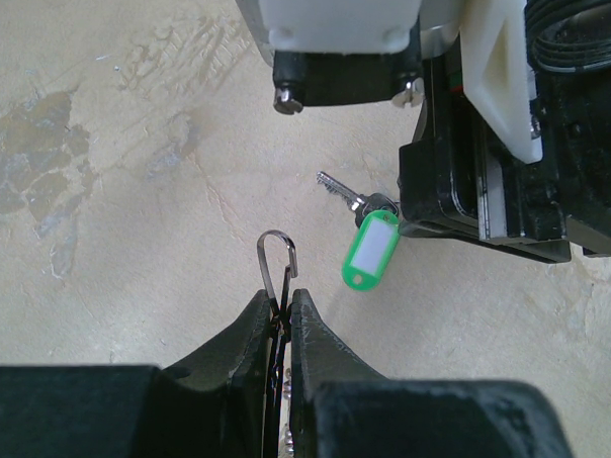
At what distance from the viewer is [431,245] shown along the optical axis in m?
0.228

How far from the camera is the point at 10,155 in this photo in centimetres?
23.4

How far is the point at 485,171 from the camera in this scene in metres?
0.099

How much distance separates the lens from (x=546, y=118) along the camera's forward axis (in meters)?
0.096

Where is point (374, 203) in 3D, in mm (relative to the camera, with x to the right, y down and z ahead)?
(40, -15, 230)

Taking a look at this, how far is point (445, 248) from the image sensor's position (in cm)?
22.8

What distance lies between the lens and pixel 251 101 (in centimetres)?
24.4

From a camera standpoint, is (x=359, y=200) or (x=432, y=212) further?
(x=359, y=200)

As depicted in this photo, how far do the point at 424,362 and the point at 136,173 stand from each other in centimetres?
19.8

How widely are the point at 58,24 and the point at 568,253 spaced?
0.317m

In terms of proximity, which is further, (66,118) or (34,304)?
(66,118)

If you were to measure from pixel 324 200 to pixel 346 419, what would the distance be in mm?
204

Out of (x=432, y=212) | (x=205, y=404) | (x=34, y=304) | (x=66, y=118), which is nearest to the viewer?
(x=205, y=404)

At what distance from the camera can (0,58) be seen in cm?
24.7

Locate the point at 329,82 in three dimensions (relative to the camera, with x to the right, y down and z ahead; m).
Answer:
(0.005, -0.028, 0.076)

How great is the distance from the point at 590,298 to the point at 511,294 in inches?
1.82

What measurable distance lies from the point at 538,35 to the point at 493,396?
0.095 meters

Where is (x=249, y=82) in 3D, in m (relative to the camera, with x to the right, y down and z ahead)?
(-0.035, -0.092, 0.247)

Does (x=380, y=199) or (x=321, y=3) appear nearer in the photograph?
(x=321, y=3)

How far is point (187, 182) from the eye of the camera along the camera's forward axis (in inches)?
9.17

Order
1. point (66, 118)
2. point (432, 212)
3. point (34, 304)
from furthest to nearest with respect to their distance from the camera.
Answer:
point (66, 118) > point (34, 304) > point (432, 212)

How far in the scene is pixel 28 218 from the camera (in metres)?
0.227

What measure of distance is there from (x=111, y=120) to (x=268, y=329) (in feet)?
0.643
